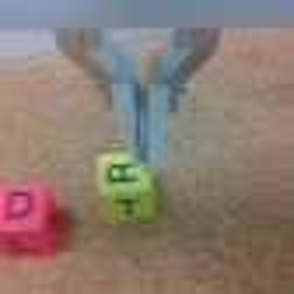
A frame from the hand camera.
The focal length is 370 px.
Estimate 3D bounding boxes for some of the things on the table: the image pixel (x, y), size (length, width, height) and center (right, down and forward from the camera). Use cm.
yellow-green letter block: [124, 187], [3.6, 3.3, 3.6], [-1.4, 2.9, 25.5] cm

